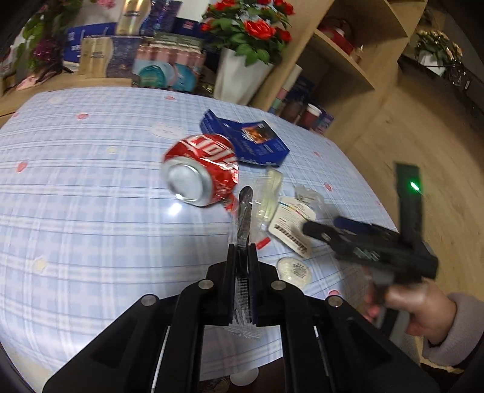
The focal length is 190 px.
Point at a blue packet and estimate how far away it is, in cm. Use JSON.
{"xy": [248, 140], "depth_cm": 36.0}
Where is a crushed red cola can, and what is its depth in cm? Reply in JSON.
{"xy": [199, 169], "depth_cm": 19.0}
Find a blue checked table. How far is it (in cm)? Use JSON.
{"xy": [90, 196], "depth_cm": 16.7}
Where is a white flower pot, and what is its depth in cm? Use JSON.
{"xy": [238, 75], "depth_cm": 47.3}
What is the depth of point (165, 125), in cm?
31.4
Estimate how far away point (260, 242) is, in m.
0.227
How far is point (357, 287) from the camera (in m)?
0.248
